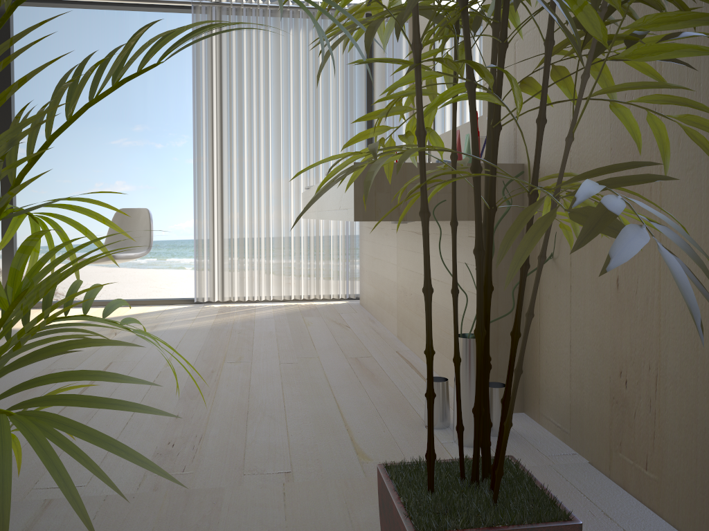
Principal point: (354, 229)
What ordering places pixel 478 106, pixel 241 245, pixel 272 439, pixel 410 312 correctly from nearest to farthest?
pixel 272 439 < pixel 478 106 < pixel 410 312 < pixel 241 245

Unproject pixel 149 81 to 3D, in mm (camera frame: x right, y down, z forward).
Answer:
(-4676, -3376, 14007)

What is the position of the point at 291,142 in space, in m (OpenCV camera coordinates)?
(-0.44, -0.60, 4.25)

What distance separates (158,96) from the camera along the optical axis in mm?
14061

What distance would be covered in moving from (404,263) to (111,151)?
489 inches

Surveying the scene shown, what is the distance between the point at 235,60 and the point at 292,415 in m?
2.96

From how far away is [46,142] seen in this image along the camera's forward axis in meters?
0.65

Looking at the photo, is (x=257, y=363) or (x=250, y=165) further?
(x=250, y=165)

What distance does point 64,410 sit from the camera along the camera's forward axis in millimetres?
1948

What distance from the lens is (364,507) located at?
1.29 m

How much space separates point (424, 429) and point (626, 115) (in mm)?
1195

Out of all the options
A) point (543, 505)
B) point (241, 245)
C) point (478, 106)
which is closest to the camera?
point (543, 505)

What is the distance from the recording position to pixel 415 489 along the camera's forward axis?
0.78 meters

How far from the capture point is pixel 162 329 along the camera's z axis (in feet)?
11.0

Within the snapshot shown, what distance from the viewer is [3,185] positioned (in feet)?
13.4

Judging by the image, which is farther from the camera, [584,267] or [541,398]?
[541,398]

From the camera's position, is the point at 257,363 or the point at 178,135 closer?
the point at 257,363

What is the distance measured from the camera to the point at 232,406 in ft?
6.51

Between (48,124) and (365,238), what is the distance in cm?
343

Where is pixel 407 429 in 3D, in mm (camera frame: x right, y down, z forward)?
(153, 577, 1765)

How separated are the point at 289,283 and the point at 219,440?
2585 millimetres

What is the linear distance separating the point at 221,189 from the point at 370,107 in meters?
1.22

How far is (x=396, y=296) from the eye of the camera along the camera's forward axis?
309 centimetres
